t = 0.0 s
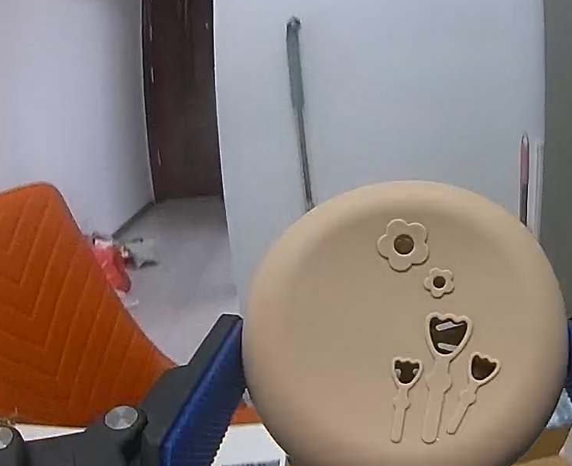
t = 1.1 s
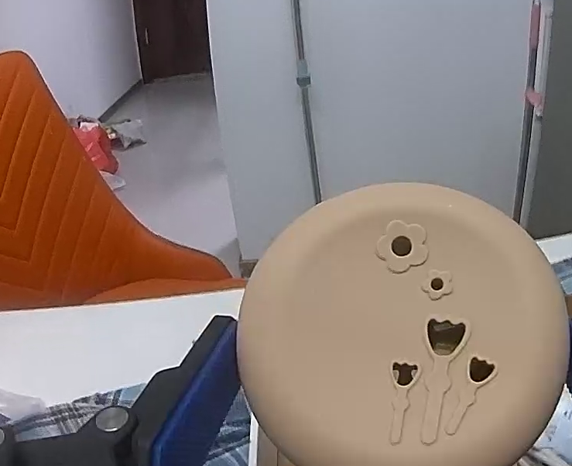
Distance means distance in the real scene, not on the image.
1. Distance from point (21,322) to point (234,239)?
Around 1.479 m.
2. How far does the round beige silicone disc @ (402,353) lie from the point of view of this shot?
It's about 0.101 m away.
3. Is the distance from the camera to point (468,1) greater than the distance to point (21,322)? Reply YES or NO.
YES
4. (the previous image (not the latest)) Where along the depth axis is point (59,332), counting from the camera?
Approximately 0.808 m.
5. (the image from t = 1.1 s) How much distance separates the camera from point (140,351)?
Its depth is about 0.345 m.
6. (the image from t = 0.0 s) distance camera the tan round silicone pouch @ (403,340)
It's 0.102 m away.
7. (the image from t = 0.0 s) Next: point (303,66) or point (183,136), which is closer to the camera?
Point (303,66).
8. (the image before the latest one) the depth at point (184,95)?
Maybe 3.879 m.
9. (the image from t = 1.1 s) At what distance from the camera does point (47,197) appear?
Around 0.759 m.
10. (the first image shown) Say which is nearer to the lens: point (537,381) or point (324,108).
Point (537,381) is nearer.
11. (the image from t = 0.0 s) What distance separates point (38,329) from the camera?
Roughly 0.770 m.
